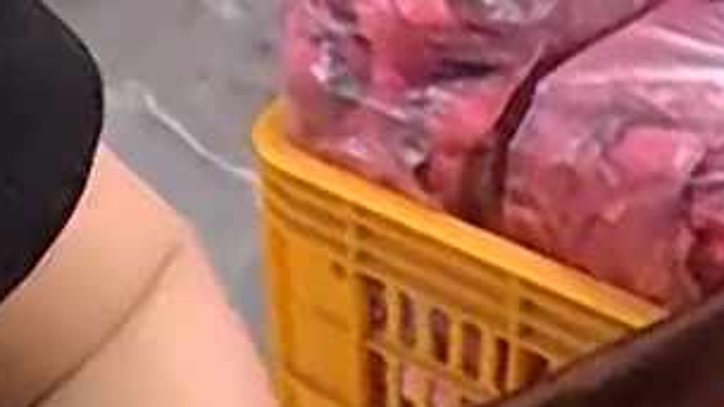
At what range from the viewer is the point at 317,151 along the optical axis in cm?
82.5

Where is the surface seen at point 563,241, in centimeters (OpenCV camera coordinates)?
(9.4, 1.8, 75.4)

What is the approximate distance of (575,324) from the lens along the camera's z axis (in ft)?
2.49

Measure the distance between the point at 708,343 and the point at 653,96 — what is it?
139 mm

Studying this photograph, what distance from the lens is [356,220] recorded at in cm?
82.1

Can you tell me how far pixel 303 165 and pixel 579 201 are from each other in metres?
0.17

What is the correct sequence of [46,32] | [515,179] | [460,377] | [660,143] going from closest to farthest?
[46,32] < [660,143] < [515,179] < [460,377]

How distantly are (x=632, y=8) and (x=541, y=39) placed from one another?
0.07 meters

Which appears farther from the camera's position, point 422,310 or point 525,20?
point 422,310

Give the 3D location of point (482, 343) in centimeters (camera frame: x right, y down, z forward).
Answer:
(6.2, 7.3, 83.6)

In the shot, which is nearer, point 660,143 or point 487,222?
point 660,143

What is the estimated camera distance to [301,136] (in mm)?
830

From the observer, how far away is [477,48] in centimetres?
77.6

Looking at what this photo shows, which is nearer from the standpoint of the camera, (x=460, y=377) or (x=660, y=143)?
(x=660, y=143)

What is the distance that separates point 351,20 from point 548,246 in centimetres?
14.6

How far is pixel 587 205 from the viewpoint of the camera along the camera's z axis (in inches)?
28.78

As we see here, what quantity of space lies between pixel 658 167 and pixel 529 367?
168 mm

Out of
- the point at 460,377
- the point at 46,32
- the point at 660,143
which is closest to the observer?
the point at 46,32

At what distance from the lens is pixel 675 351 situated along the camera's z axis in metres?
0.80

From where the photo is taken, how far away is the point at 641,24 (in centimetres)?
81.3

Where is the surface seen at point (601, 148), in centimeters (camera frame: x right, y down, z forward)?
(10.5, -2.4, 71.2)

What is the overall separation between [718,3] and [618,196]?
0.551 feet

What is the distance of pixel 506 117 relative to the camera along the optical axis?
776 mm
